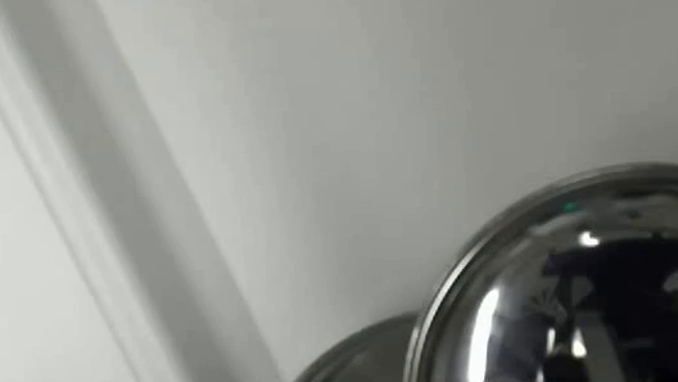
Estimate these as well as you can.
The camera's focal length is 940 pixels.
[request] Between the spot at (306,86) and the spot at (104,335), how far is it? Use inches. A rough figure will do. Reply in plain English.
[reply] The spot at (306,86) lies at a distance from the spot at (104,335) of about 4 inches.
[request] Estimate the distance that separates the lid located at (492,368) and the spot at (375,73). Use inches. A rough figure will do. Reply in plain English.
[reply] A string stretched from the lid located at (492,368) to the spot at (375,73) would measure 4 inches.
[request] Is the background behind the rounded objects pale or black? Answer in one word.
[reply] Pale
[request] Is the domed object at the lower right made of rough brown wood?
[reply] No, it looks like shiny silver metal.
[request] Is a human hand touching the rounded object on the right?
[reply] No, no hand is visible.
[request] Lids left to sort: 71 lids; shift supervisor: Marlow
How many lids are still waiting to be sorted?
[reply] 71 lids
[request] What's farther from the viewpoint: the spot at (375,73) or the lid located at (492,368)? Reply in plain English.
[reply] Checking the spot at (375,73) against the lid located at (492,368), the farther from the camera turns out to be the spot at (375,73).
